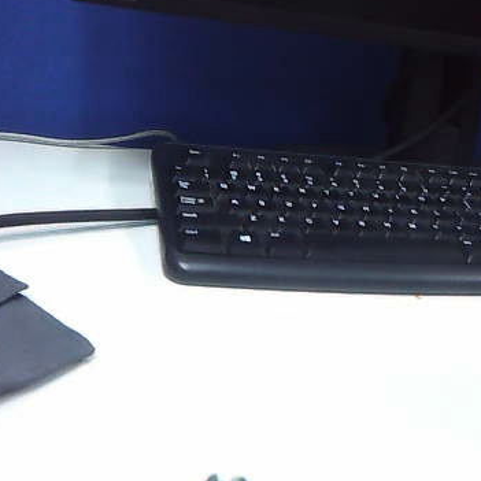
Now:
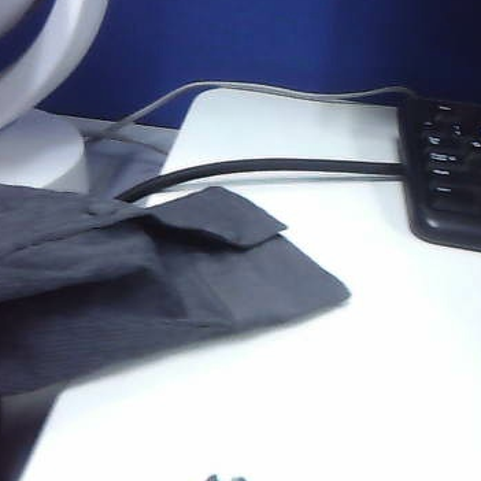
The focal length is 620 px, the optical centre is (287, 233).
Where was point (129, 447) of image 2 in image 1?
out of view
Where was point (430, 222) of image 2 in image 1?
[181, 265]
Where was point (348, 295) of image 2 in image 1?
[92, 350]
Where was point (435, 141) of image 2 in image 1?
[184, 185]
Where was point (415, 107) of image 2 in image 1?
[167, 152]
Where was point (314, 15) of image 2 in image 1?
[60, 62]
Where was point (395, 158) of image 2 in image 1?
[150, 202]
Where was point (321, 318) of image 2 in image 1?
[63, 378]
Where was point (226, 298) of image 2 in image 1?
out of view
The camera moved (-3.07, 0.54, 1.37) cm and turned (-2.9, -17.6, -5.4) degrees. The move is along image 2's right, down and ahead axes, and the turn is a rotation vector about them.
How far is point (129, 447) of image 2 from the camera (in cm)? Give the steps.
In image 1: out of view, so can't triangulate
Depth by eye ≈ 21.2 cm
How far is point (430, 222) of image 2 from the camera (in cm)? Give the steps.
In image 1: (181, 265)
Lens distortion: small
Corrected for the turn = (181, 265) rotated by (2.9, 17.6, 5.4) degrees = (372, 232)
Parallax in x = 372 - 430 = -58 px
Pixels from centre = 372 - 287 = 85 px
Depth = (focal length · move right - pixels from centre · move ahead) / parallax = (620 · (-3.07) - 85 · 1.37) / (-58) = (-1903.4 - 116.45) / (-58) = -2019.85 / (-58) = 34.8 cm
